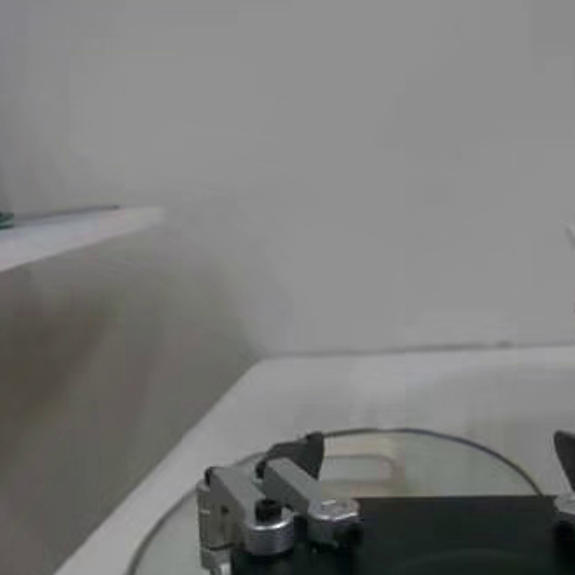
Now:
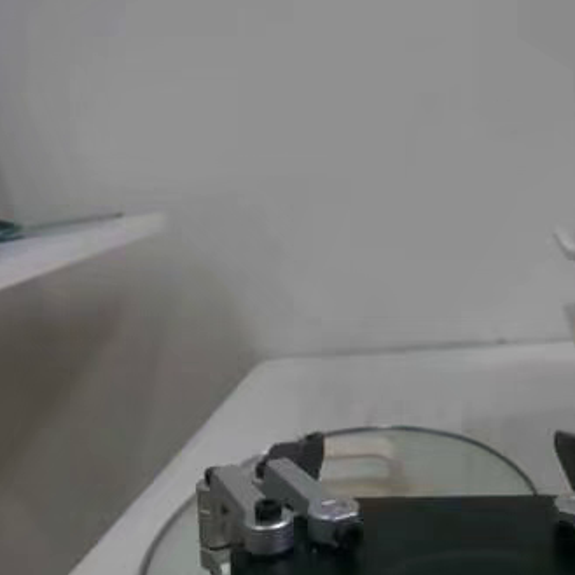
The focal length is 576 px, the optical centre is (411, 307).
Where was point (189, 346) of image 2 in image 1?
[185, 344]
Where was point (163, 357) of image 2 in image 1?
[158, 354]
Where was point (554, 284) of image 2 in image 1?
[560, 285]
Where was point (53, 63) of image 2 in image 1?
[51, 52]
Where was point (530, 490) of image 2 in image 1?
[532, 490]
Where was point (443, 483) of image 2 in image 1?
[444, 486]
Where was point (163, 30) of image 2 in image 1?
[164, 19]
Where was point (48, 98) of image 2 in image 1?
[45, 87]
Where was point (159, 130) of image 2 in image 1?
[159, 121]
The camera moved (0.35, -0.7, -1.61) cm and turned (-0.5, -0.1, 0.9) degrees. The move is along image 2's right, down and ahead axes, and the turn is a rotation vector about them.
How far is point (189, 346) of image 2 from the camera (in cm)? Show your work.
Match in image 1: (185, 344)
Lens distortion: small
With the camera's turn undone = (185, 344) rotated by (0.5, 0.1, -0.9) degrees = (187, 342)
Shift in y = 342 − 346 = -4 px, too small to triangulate
Estimated depth ≈ 78.0 cm
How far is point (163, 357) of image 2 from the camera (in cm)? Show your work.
Match in image 1: (158, 354)
Lens distortion: small
With the camera's turn undone = (158, 354) rotated by (0.5, 0.1, -0.9) degrees = (160, 353)
Shift in y = 353 − 357 = -4 px, too small to triangulate
Estimated depth ≈ 78.7 cm
